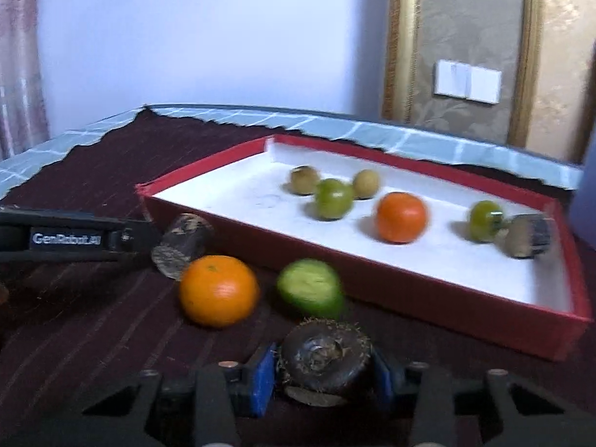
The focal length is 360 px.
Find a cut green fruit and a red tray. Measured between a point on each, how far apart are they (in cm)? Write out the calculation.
Cut green fruit: pixel (306, 284), depth ≈ 18.8 cm
Red tray: pixel (531, 306), depth ≈ 16.2 cm
Difference in the image plane ≈ 11.4 cm
Depth difference = 18.8 − 16.2 = 2.6 cm
Total distance = √(difference in the image plane² + depth difference²) = √(11.4² + 2.6²) = 11.7 cm
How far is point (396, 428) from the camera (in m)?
0.14
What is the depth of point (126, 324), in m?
0.19
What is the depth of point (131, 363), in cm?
16.3
